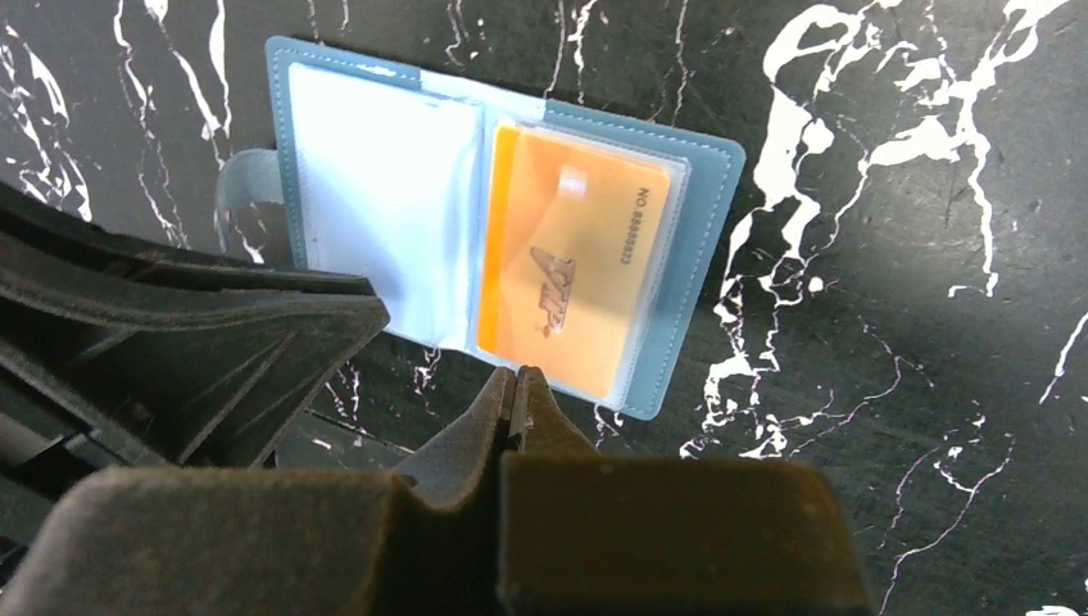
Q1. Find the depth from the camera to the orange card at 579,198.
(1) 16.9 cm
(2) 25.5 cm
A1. (1)

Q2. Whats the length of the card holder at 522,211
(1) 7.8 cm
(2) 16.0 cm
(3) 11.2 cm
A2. (2)

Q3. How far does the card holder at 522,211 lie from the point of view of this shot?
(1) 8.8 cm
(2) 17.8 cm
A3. (2)

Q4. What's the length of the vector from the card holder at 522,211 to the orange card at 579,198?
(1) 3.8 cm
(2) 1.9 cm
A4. (2)

